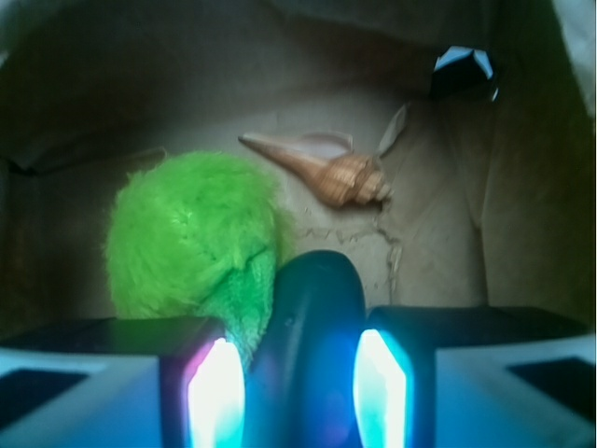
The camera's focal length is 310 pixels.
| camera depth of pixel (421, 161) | 17 cm |
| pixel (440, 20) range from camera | 11 cm |
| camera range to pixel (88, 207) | 17 cm |
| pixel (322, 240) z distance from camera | 17 cm |
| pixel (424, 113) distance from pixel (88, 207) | 20 cm |
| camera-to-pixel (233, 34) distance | 14 cm |
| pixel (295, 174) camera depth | 17 cm |
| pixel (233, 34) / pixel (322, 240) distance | 11 cm |
